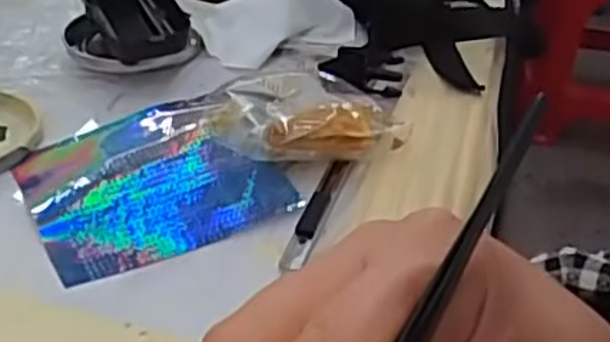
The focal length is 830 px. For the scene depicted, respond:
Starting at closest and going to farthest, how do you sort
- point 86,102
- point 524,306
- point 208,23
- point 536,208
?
point 524,306 < point 86,102 < point 208,23 < point 536,208

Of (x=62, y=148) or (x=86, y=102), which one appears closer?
(x=62, y=148)

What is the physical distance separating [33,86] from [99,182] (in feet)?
0.38

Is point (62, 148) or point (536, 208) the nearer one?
point (62, 148)

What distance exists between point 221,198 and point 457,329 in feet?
0.89

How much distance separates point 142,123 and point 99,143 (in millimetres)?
26

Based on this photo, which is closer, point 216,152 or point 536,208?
point 216,152

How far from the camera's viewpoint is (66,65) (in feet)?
1.73

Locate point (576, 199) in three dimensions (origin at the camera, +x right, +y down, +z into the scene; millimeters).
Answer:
(609, 64, 1849)

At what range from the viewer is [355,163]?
1.505ft

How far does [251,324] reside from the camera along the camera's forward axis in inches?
6.40

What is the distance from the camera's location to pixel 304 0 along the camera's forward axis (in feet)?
1.93

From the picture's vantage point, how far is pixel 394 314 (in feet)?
0.51

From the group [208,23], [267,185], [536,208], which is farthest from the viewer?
[536,208]

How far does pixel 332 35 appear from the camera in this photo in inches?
23.78

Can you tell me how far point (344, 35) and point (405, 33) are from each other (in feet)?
0.15

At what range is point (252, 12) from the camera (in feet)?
1.90

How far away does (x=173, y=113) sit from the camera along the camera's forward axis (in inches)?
18.82

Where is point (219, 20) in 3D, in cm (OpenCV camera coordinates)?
(-6.0, -10.6, 58.1)

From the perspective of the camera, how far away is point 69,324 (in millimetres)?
357

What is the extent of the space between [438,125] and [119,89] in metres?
0.20

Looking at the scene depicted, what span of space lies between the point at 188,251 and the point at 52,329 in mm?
75

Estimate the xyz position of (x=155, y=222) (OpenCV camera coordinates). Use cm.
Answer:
(-7.3, 2.5, 41.3)
